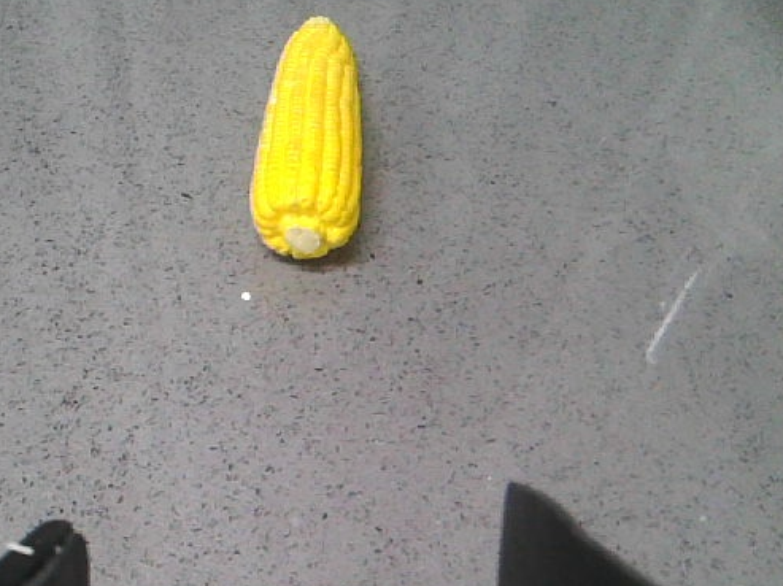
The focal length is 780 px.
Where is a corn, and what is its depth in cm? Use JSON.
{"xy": [308, 162], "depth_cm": 35.3}
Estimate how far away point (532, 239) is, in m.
0.392
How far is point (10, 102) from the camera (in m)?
0.439
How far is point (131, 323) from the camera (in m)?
0.349
